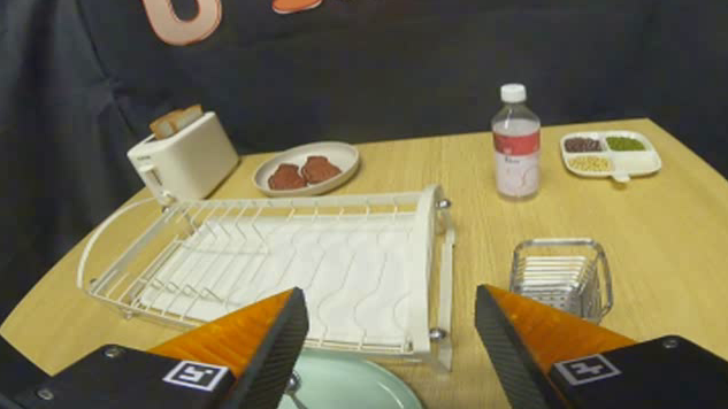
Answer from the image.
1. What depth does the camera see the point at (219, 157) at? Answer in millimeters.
Somewhere near 718 mm.
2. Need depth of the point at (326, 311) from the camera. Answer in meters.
I'd estimate 0.380 m.
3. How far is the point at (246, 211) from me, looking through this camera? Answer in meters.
Roughly 0.598 m.
